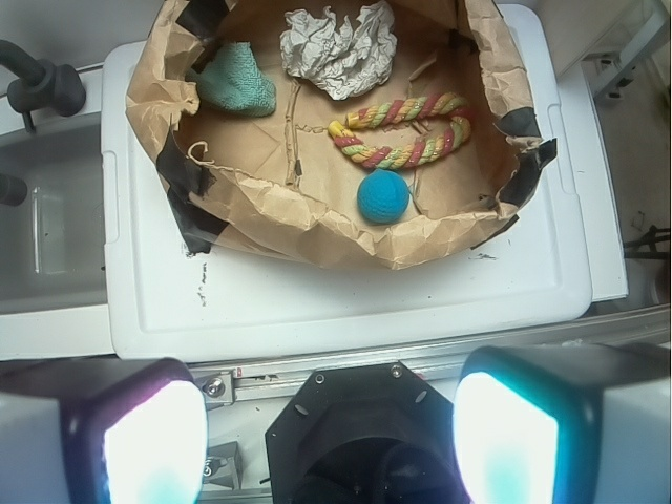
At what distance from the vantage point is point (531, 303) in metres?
0.285

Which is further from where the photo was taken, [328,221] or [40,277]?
[40,277]

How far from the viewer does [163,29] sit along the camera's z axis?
0.667ft

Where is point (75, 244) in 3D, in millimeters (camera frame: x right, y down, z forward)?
(-231, -12, 315)

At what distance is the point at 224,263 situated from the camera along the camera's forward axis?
0.294m

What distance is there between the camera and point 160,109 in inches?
7.73

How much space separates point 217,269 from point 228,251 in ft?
0.058

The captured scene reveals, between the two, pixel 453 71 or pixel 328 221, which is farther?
pixel 453 71

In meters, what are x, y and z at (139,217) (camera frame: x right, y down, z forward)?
(-0.158, -0.035, 0.300)

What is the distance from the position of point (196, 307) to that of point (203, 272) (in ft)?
0.098

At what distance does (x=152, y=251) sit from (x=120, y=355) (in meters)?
0.095

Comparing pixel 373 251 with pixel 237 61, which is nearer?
pixel 373 251

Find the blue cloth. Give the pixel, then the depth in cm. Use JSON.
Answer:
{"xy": [238, 83], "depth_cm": 27.5}

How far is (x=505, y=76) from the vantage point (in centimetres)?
19.8

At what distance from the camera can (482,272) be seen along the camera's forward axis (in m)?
0.287

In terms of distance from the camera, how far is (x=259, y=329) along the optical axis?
11.34 inches

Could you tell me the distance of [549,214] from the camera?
0.290m

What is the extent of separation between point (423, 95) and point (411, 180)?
75 mm
